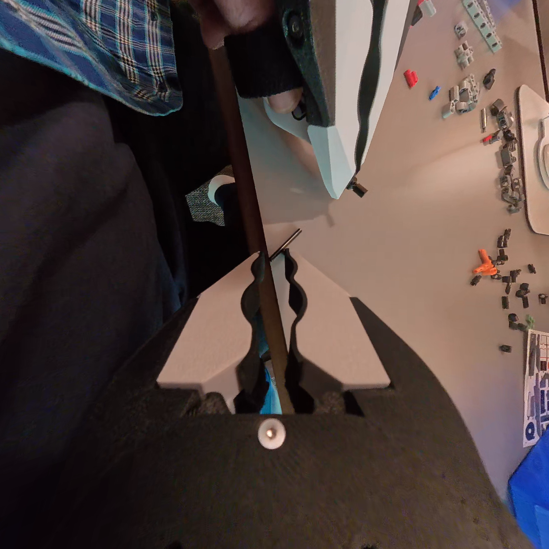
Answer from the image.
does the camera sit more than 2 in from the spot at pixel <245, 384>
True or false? true
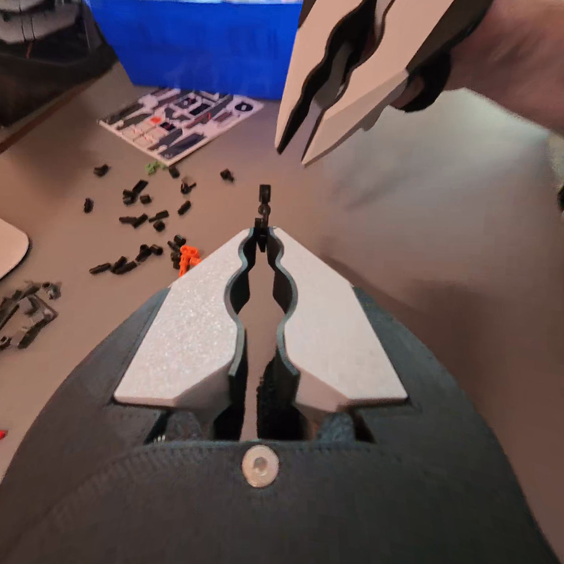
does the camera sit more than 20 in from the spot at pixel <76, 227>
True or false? false
